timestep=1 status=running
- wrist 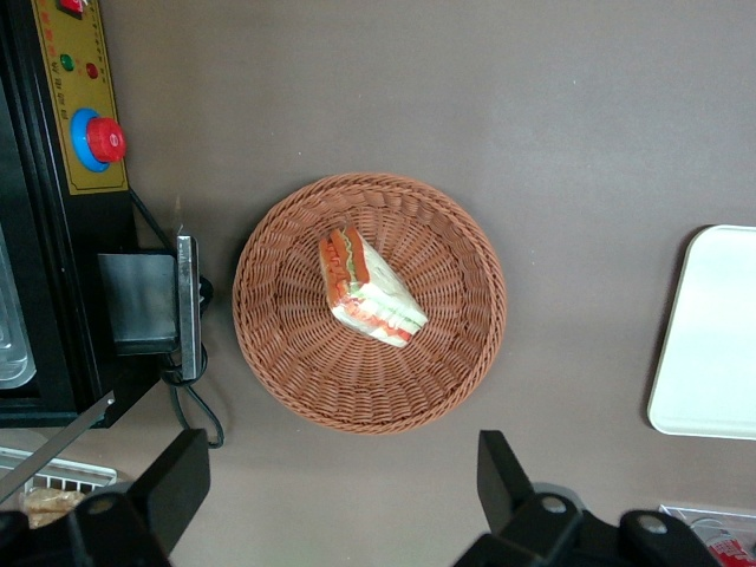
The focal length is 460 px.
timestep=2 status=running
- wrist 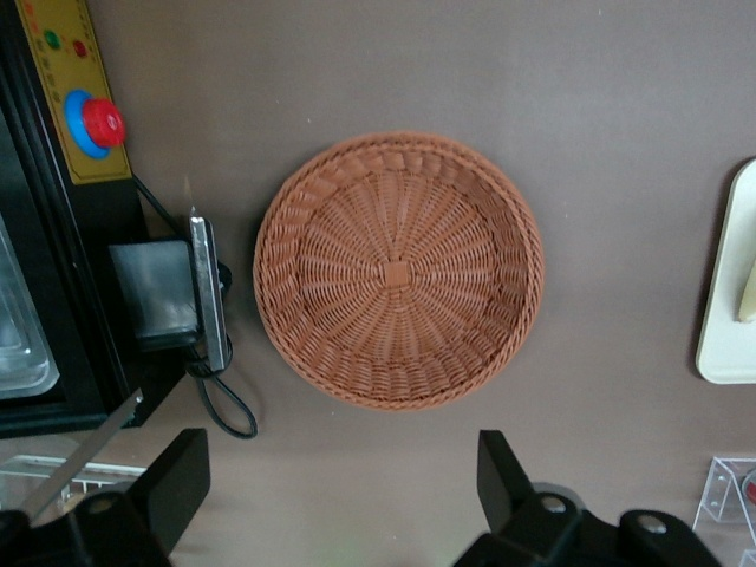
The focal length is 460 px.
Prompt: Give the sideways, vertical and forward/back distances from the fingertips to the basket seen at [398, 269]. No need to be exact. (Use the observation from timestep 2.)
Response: That's 3 cm to the right, 2 cm up and 35 cm forward.

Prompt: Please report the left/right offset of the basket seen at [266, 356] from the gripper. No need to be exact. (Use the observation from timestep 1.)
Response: That's 12 cm to the left.

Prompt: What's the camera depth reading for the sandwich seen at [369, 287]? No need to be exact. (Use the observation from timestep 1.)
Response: The depth is 40 cm.

